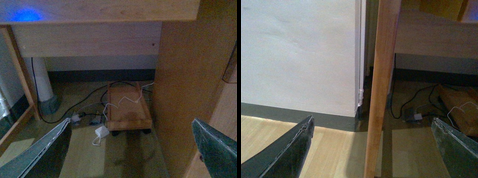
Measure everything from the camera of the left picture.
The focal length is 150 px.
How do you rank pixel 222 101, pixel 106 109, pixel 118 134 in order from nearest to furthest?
pixel 222 101 → pixel 118 134 → pixel 106 109

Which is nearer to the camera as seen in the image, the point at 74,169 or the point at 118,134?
the point at 74,169

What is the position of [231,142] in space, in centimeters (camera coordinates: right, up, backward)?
(5.8, -2.6, -7.5)

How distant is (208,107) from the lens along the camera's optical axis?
14.02 inches

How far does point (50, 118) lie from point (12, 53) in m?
0.431

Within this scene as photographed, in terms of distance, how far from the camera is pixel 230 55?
0.292m

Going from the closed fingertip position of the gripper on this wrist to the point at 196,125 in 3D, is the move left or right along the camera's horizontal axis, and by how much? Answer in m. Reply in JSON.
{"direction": "right", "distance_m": 0.043}

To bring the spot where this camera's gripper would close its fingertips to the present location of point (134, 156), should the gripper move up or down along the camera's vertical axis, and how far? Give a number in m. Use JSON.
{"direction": "down", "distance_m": 0.309}

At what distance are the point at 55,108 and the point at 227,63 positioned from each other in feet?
3.158

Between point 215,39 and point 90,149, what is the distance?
0.720 m

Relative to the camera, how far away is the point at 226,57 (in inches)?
11.87

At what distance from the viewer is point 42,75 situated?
0.892 m

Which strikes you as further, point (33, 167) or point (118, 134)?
point (118, 134)

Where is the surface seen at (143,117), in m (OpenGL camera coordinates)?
(0.148, -0.161, -0.881)

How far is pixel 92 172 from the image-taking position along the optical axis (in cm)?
68.5

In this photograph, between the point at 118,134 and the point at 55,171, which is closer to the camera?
the point at 55,171

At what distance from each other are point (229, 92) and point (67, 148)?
0.362 m

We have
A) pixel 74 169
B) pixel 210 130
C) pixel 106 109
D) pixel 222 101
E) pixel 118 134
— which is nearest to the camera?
pixel 210 130

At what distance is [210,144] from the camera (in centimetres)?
8.3

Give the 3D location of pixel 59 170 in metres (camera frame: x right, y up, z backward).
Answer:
(-0.034, -0.046, -0.085)

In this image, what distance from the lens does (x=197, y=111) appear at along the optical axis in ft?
1.321

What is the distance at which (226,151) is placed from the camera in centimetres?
7.3

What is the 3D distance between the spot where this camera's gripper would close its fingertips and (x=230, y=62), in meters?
0.307

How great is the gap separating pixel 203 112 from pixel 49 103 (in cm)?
88.0

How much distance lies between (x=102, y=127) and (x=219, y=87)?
2.171 ft

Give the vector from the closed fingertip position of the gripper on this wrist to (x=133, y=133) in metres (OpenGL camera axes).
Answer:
(0.076, -0.222, -0.739)

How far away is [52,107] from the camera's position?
3.171 ft
